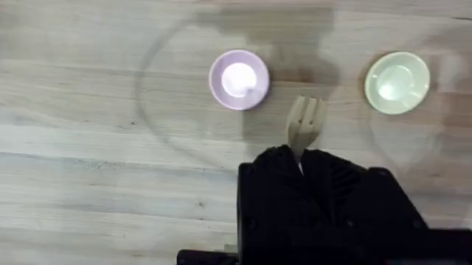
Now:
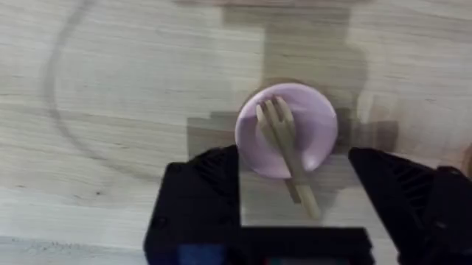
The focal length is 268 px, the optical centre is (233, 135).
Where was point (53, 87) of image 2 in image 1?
[108, 55]
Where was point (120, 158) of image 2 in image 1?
[146, 98]
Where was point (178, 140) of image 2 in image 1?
[179, 84]
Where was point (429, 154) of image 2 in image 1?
[336, 83]
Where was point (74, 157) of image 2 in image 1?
[119, 98]
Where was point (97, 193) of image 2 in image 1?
[132, 123]
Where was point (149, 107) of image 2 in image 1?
[162, 63]
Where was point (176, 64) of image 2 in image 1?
[176, 36]
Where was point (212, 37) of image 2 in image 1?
[194, 19]
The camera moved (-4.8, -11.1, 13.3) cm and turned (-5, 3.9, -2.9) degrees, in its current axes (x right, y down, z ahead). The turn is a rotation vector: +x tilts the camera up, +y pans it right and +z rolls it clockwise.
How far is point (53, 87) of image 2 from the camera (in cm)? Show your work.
Match in image 1: (108, 55)
Lens distortion: small
Corrected for the turn = (108, 55) rotated by (5, -3.9, 2.9) degrees = (86, 18)
Parallax in y = 18 - 87 = -69 px
Pixels from centre = 18 - 135 = -117 px
Depth = (focal length × move down - pixels from centre × move ahead) / parallax = (268 × (-11.1) - (-117) × 13.3) / (-69) = (-2974.8 - (-1556.1)) / (-69) = -1418.7 / (-69) = 20.6 cm
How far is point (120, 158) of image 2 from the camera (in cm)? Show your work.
Match in image 1: (146, 98)
Lens distortion: small
Corrected for the turn = (146, 98) rotated by (5, -3.9, 2.9) degrees = (126, 68)
Parallax in y = 68 - 158 = -90 px
Pixels from centre = 68 - 135 = -67 px
Depth = (focal length × move down - pixels from centre × move ahead) / parallax = (268 × (-11.1) - (-67) × 13.3) / (-90) = (-2974.8 - (-891.1)) / (-90) = -2083.7 / (-90) = 23.2 cm
